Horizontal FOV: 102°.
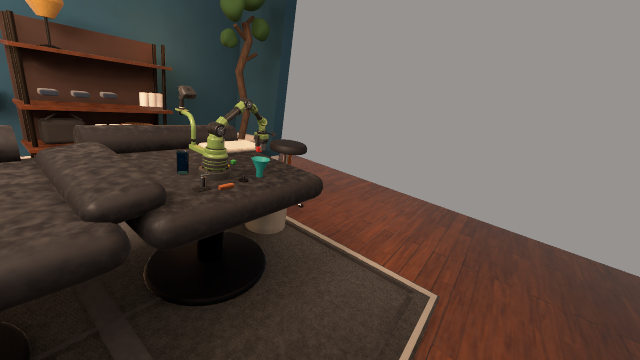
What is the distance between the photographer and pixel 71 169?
3.763 ft

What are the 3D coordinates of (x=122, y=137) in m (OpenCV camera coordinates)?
(-1.243, -0.267, 1.643)

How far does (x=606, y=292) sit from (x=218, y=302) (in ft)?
11.49

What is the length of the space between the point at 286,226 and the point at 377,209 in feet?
4.61

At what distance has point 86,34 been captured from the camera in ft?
9.43

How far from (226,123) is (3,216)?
3.023 ft

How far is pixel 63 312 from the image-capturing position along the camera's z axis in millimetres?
1428

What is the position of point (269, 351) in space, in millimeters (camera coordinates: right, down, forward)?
(-272, 923, 1405)

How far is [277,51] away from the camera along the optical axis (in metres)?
4.21

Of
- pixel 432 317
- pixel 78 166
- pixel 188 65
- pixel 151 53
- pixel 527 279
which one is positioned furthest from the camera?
pixel 188 65

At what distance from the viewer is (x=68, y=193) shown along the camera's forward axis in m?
1.02

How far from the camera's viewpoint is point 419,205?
12.880 ft

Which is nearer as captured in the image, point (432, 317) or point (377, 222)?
point (432, 317)

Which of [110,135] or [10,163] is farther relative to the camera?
[110,135]

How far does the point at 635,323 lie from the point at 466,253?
4.165 ft

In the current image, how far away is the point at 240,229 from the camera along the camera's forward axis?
2491mm

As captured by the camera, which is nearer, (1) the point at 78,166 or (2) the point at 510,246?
(1) the point at 78,166

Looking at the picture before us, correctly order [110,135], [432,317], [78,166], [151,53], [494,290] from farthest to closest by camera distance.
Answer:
[151,53], [494,290], [432,317], [110,135], [78,166]

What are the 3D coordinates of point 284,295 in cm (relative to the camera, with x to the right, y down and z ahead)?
(-24.4, 79.5, 179.6)

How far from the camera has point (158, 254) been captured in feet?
6.28

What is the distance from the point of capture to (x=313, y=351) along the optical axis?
144.5 centimetres

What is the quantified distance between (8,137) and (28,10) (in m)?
2.60

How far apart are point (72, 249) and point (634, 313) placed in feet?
12.81
